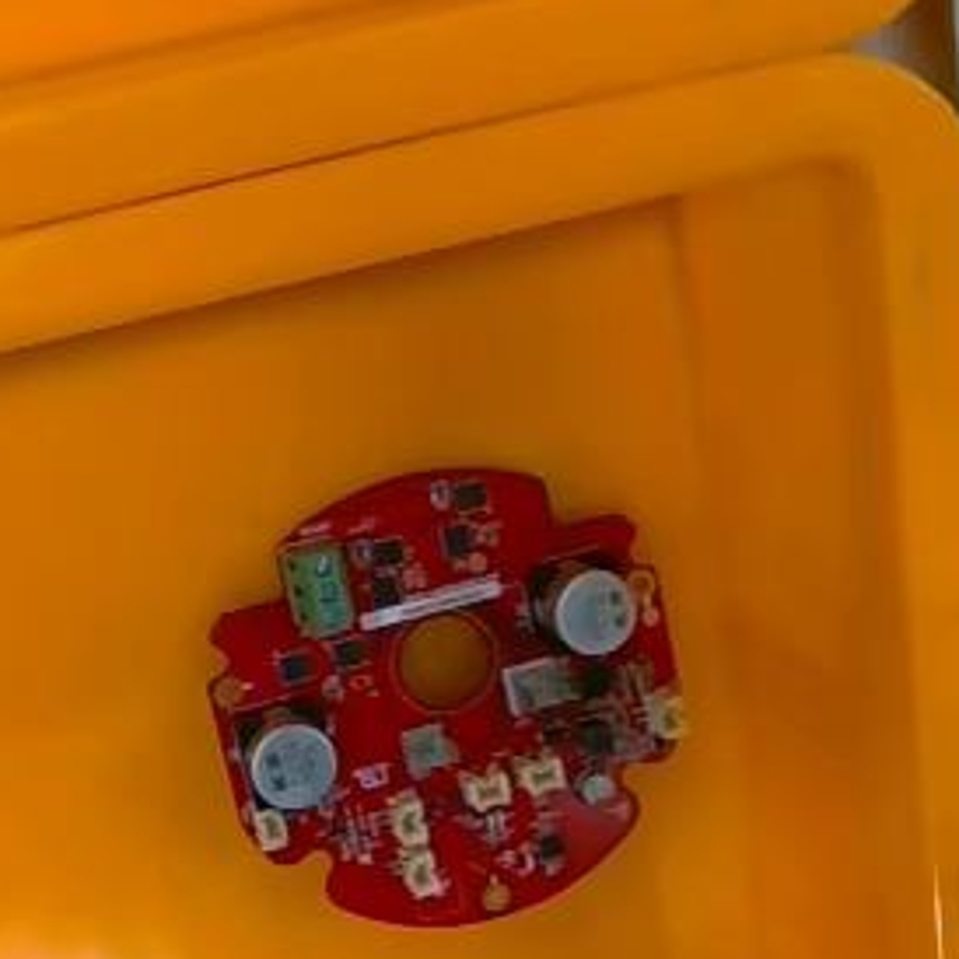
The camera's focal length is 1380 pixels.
[INFO] the circuit board located at (327,712) depth from viewpoint: 26.8cm
[INFO] the circuit board located at (327,712) width across: 9.2cm
